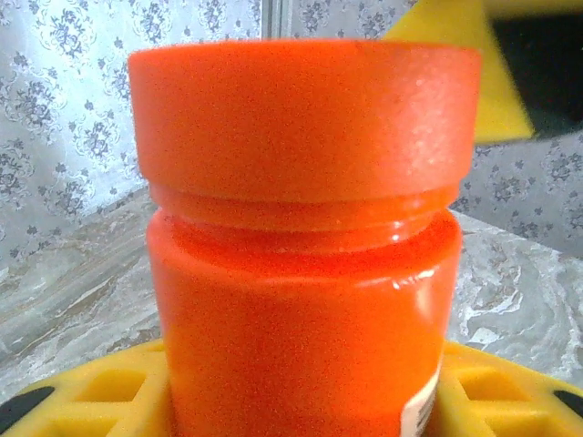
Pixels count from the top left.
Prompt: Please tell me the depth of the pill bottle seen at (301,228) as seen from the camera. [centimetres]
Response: 4.4 centimetres

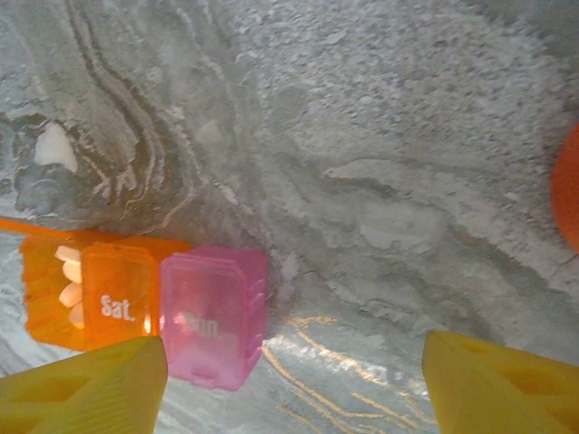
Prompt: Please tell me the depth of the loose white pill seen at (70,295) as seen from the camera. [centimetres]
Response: 12.8 centimetres

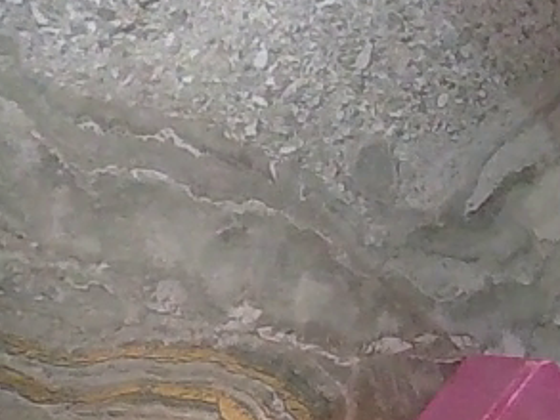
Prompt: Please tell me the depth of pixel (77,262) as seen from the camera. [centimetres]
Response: 12.8 centimetres

